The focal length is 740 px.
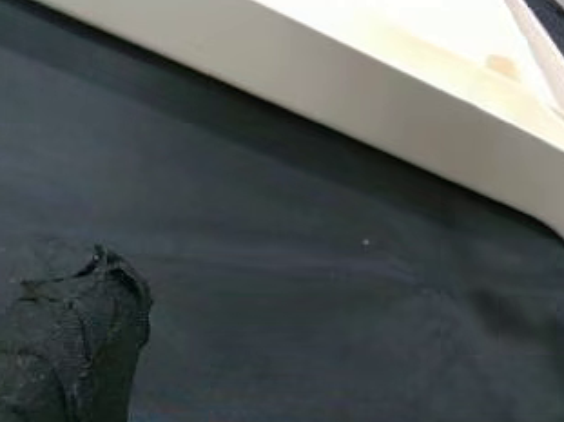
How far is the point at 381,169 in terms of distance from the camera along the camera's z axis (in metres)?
0.321

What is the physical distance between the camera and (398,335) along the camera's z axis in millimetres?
239

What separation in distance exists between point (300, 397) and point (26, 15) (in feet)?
0.579

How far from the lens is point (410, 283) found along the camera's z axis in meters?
0.265

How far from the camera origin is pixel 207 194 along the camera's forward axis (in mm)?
250

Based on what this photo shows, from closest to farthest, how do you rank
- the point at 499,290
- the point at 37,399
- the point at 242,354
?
the point at 37,399 < the point at 242,354 < the point at 499,290

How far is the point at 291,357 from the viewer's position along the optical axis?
0.688 ft

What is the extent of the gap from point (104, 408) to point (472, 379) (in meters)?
0.178

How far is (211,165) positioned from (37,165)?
62 millimetres

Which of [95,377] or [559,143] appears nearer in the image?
[95,377]

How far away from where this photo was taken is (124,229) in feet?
0.717

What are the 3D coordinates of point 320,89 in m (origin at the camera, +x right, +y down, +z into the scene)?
(0.016, -0.051, 0.311)

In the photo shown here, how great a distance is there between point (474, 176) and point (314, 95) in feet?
0.288

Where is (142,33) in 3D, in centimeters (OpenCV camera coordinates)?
(-5.6, -7.1, 29.9)

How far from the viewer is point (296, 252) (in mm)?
248

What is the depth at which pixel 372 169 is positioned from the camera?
0.318 meters

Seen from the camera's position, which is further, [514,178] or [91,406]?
[514,178]

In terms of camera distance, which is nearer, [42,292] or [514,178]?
[42,292]

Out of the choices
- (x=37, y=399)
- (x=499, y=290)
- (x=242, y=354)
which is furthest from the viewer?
(x=499, y=290)

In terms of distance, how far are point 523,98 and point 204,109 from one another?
156 mm

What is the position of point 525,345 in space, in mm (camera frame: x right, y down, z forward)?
(90, 50, 269)

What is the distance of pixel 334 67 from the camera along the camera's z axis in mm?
304
